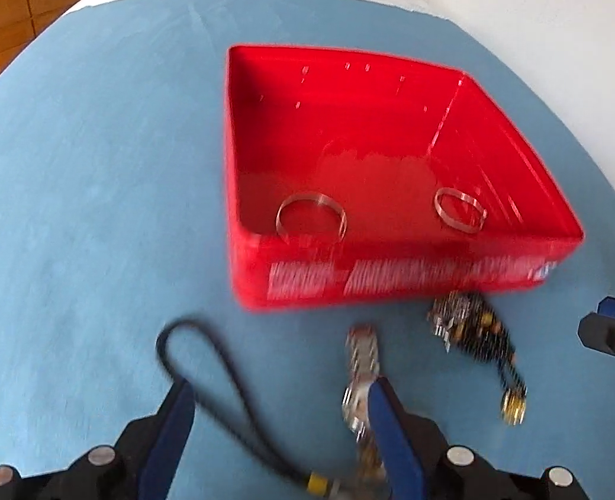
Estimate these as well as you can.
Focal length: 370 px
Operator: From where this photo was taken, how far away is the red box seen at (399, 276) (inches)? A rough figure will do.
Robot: 8
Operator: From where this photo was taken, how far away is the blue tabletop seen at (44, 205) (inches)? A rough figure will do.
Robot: 9
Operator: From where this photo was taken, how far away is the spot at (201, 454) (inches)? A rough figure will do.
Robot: 6
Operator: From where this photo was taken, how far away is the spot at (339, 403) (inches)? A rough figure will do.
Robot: 7
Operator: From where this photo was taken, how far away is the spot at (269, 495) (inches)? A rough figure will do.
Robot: 6
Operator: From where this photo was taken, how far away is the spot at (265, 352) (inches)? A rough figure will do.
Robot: 8
